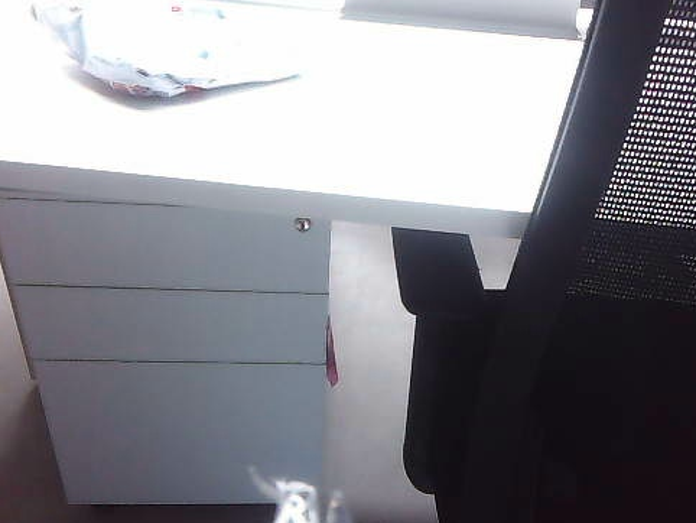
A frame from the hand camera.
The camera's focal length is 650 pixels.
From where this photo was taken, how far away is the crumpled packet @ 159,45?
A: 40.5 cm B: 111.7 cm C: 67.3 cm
C
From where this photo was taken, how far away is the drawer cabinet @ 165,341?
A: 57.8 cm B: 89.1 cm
B
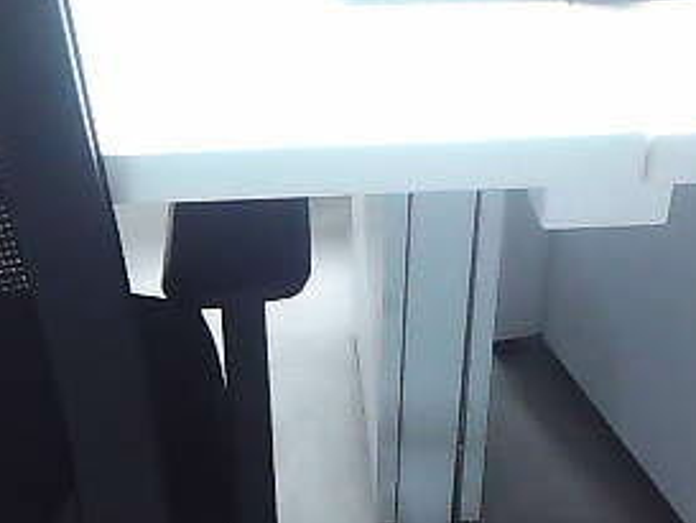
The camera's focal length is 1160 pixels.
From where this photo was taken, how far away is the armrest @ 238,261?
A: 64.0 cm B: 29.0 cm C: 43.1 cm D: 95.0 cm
A
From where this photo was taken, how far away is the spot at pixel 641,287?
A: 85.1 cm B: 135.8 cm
B
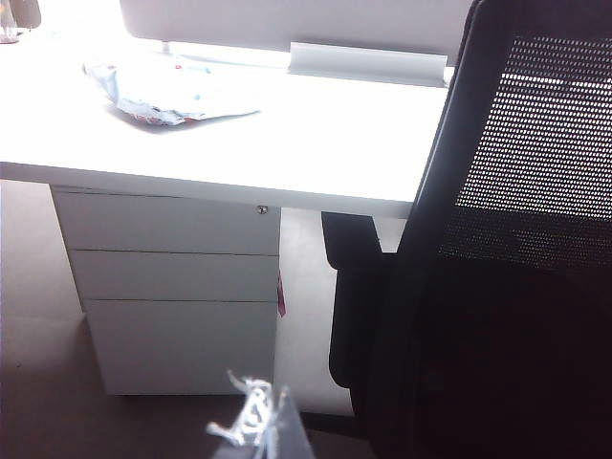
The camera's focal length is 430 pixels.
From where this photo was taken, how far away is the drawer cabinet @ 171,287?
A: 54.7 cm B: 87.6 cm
B
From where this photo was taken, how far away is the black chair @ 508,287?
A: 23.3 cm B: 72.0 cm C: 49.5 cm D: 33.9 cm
C
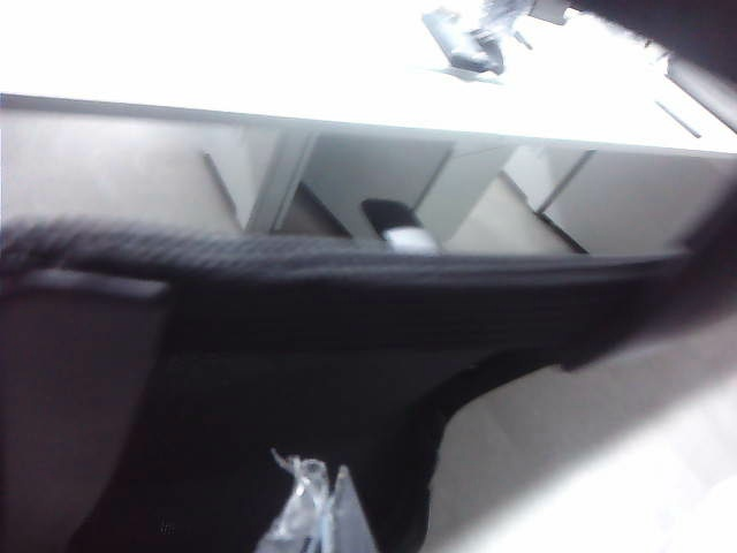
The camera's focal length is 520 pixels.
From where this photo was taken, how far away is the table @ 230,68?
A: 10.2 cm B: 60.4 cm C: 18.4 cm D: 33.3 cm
B
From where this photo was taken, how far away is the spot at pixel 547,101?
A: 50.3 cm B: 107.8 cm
B
